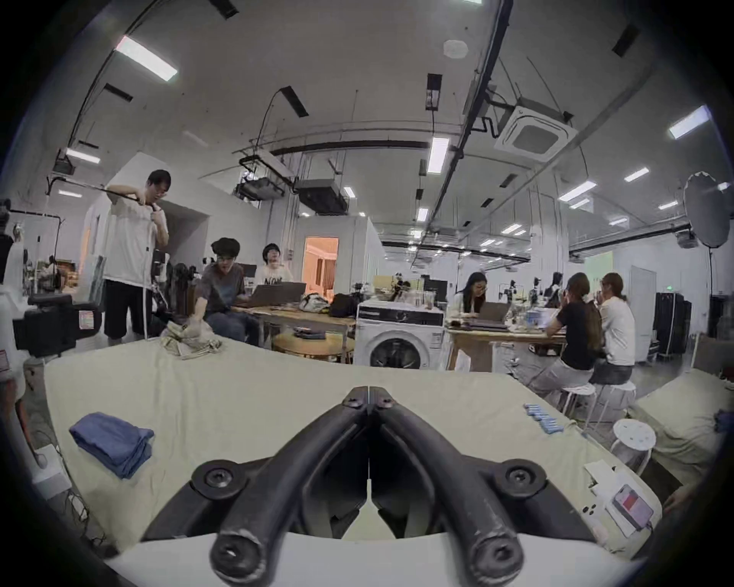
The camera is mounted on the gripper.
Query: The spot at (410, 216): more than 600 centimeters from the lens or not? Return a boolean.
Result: True
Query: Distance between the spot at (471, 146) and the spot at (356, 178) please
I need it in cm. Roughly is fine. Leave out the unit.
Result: 406
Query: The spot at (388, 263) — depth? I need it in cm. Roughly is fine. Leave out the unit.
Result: 819
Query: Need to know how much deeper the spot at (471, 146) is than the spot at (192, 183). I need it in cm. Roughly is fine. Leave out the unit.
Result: 139
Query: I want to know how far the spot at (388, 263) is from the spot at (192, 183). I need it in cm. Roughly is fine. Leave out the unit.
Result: 683
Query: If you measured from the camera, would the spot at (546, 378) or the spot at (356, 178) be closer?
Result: spot at (546, 378)
